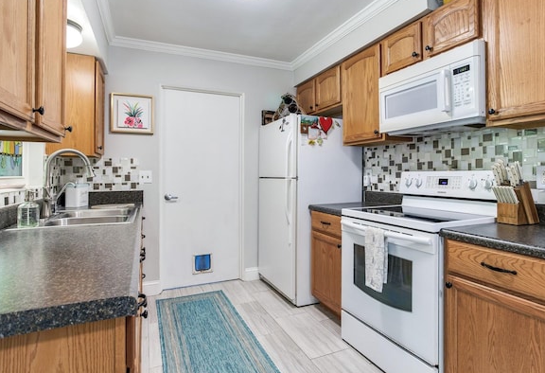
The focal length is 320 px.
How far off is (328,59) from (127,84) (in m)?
1.88

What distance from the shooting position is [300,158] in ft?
8.86

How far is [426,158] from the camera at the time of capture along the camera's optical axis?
239cm

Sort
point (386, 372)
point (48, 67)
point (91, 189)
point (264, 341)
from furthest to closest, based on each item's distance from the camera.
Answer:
point (91, 189)
point (264, 341)
point (386, 372)
point (48, 67)

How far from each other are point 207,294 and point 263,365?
125 centimetres

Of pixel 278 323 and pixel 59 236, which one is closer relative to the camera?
pixel 59 236

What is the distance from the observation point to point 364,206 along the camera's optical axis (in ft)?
8.27

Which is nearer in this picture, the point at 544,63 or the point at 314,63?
the point at 544,63

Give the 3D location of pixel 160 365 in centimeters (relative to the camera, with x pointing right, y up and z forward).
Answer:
(-67, -108, 198)

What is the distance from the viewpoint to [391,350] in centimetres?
180

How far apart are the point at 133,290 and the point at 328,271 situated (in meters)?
1.97

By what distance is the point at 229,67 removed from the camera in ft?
11.0

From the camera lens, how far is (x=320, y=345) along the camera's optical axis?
2180mm

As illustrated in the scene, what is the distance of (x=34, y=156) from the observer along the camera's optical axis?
2161 millimetres

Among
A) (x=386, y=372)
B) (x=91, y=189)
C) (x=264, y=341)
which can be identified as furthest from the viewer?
(x=91, y=189)

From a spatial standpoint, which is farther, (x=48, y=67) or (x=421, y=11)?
(x=421, y=11)

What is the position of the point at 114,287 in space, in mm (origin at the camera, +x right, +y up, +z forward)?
(-368, -234, 764)

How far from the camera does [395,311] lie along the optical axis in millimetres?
1769

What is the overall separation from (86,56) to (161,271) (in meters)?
1.97

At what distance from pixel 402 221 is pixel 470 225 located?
0.33m

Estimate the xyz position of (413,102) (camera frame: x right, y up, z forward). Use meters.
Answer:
(0.90, 0.54, 2.01)

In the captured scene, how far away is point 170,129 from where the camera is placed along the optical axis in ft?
10.5

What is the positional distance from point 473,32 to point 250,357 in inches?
90.5
